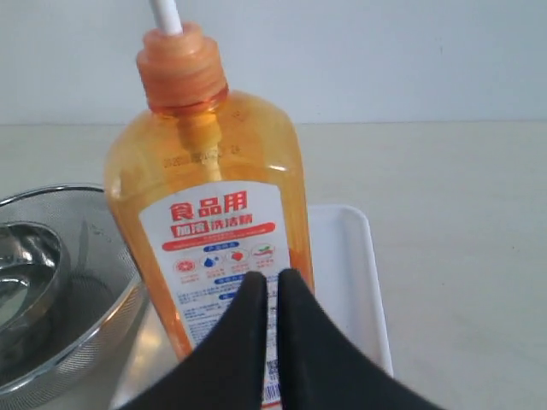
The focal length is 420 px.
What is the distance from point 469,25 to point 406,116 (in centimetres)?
13.6

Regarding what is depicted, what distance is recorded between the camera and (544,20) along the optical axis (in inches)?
18.93

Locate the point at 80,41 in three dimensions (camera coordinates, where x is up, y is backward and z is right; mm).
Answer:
(210, -610, -274)

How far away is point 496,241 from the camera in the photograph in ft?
1.291

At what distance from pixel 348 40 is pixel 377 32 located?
0.036 metres

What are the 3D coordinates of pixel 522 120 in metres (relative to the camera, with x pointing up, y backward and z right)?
(0.090, -0.563, 0.332)

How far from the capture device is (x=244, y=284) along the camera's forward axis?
0.106 metres

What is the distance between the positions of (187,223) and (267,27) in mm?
425

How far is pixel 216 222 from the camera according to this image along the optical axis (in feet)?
0.609

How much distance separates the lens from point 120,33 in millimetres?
590

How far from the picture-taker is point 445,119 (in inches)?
22.89

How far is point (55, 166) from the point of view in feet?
2.006

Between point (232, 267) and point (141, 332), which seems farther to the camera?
point (141, 332)

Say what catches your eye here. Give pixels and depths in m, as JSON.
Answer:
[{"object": "orange soap bottle", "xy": [201, 171], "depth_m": 0.172}]

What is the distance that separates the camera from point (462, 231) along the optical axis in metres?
0.409

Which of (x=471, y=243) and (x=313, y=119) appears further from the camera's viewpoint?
(x=313, y=119)

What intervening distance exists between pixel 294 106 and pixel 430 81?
0.605ft
